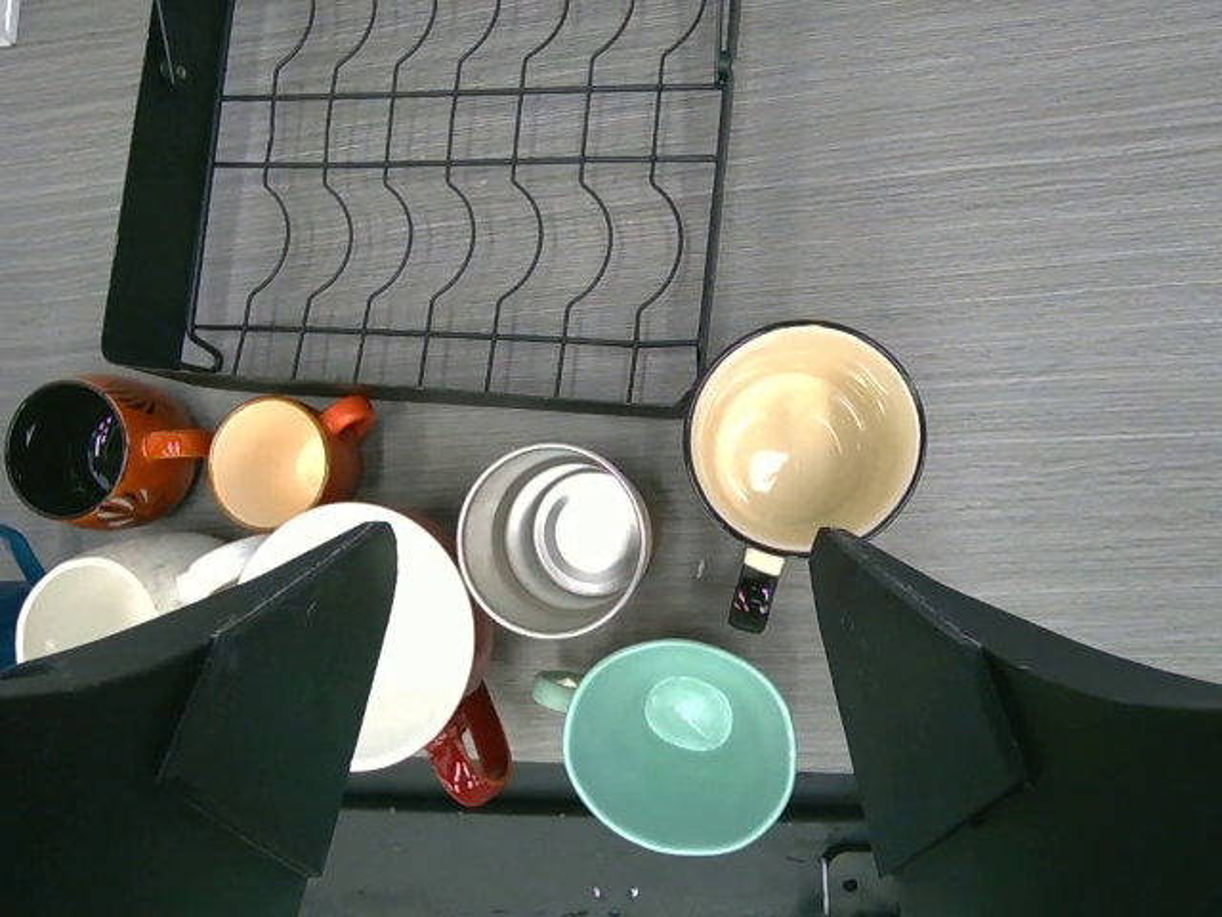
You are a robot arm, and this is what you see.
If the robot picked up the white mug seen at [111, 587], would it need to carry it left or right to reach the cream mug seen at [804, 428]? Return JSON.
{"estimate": "right"}
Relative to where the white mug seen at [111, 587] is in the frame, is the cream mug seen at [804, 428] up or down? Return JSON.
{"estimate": "up"}
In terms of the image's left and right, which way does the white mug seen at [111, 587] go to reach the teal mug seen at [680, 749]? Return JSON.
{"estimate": "right"}
